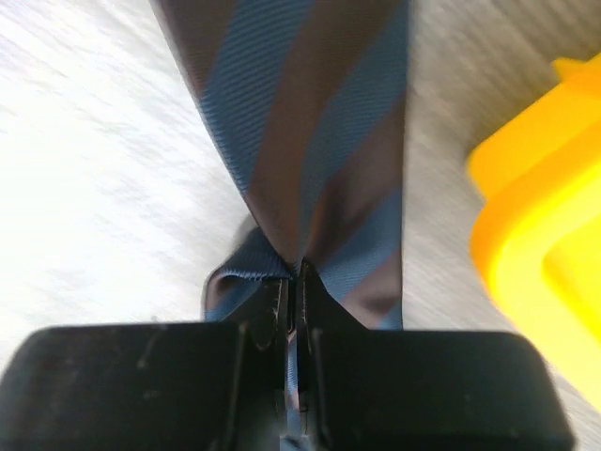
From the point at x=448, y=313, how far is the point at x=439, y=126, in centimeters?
8.9 centimeters.
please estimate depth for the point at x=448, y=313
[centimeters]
16.9 centimeters.
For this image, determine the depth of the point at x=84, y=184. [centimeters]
14.1 centimeters.
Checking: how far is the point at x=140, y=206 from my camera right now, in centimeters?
14.5 centimeters.
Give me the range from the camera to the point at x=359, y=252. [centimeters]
14.7 centimeters.
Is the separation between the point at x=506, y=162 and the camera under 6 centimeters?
No.
